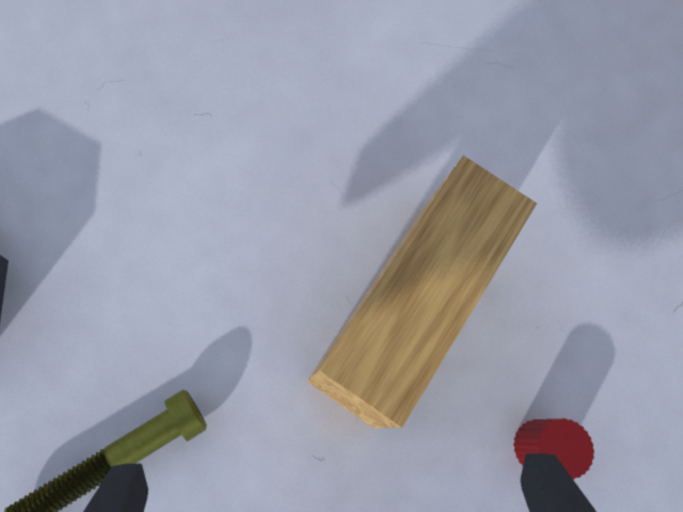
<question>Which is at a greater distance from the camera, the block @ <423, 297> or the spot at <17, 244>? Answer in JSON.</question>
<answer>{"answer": "spot at <17, 244>"}</answer>
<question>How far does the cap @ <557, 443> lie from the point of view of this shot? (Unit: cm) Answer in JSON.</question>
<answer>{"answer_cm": 15.9}</answer>
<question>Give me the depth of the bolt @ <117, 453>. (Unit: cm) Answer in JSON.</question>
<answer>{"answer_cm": 14.9}</answer>
